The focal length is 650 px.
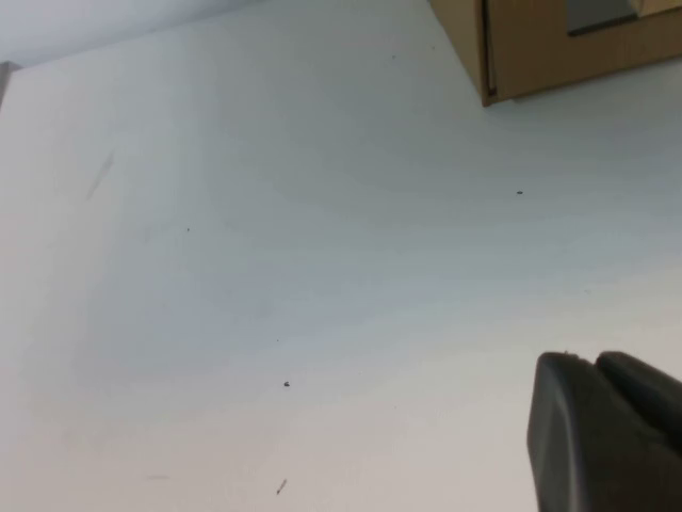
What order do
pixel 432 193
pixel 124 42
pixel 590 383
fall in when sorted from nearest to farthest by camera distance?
pixel 590 383 → pixel 432 193 → pixel 124 42

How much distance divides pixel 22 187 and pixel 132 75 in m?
0.183

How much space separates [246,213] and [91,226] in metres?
0.116

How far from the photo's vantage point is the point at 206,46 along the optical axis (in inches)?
25.68

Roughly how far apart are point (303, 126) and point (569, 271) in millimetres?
243

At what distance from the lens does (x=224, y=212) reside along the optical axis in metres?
0.421

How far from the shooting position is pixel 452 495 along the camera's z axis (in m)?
0.243

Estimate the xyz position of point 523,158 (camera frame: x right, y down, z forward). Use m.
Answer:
(0.111, -0.062, 0.387)

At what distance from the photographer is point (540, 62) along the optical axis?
1.375 feet

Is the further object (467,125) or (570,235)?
(467,125)

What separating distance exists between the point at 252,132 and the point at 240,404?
25.7 centimetres

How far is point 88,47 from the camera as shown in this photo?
726 millimetres

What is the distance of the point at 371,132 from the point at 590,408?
38.4cm

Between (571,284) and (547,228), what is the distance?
4.2cm

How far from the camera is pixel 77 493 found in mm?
285

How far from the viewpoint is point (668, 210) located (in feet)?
1.071

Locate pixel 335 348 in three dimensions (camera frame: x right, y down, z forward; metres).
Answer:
(-0.001, 0.041, 0.311)

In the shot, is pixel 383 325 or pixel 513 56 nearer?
pixel 383 325

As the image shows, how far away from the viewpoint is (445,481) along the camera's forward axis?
0.247 meters

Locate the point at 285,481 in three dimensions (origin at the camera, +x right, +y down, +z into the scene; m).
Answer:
(-0.021, 0.089, 0.264)

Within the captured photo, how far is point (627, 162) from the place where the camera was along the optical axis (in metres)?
0.361

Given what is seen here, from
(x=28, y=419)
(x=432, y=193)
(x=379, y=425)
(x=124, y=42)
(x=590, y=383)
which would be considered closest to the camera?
(x=590, y=383)
